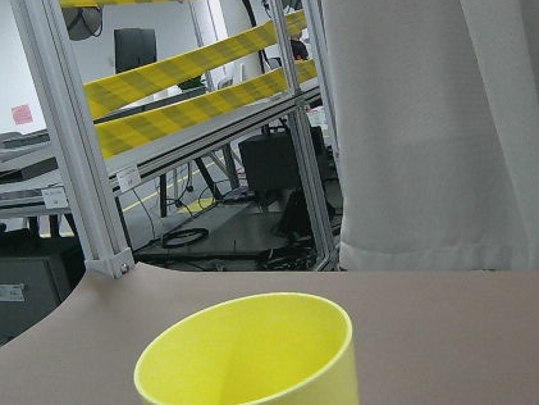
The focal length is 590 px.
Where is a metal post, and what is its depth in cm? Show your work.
Position in the image: (48, 16)
Opposite edges: (30, 67), (73, 54)
Size in pixels = √((73 − 30)² + (67 − 54)²) = 45 px
Real size ≈ 3.9 cm
Distance from the camera = focal length × real size ÷ size in pixels = 590 × 3.9 ÷ 45 = 51.1 cm
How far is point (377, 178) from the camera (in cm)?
104.1
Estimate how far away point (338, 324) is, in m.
0.22
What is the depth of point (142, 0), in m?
1.68
